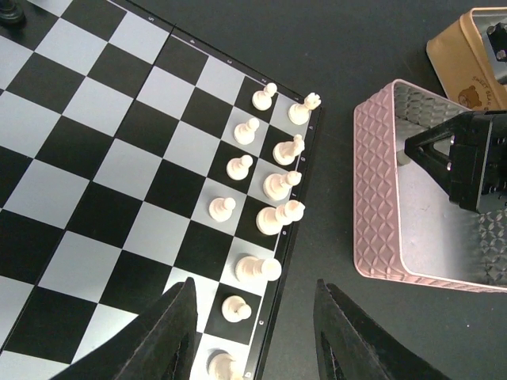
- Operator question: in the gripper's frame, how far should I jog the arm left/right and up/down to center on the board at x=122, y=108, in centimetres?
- Left by 9.0 centimetres; up by 3.3 centimetres
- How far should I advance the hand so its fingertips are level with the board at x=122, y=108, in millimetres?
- 134 millimetres
